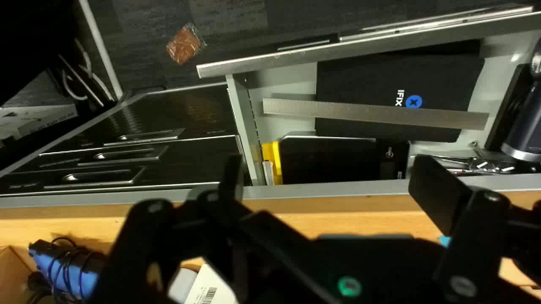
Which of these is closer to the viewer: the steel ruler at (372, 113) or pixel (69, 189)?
The steel ruler at (372, 113).
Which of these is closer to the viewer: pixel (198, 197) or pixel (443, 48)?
Pixel (198, 197).
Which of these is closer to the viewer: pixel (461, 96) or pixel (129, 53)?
Pixel (461, 96).
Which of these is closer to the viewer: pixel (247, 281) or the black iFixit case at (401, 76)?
Pixel (247, 281).
